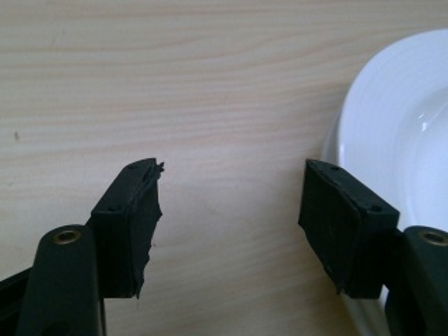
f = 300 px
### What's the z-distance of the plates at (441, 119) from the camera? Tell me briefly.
Around 176 mm.

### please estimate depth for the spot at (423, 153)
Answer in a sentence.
I'd say 176 mm.

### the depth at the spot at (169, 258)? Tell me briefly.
Estimated at 142 mm.

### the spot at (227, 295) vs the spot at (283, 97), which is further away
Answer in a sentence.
That would be the spot at (283, 97).

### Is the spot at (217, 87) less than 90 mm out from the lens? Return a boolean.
False

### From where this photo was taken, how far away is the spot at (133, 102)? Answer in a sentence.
The camera is 182 mm from the spot at (133, 102).

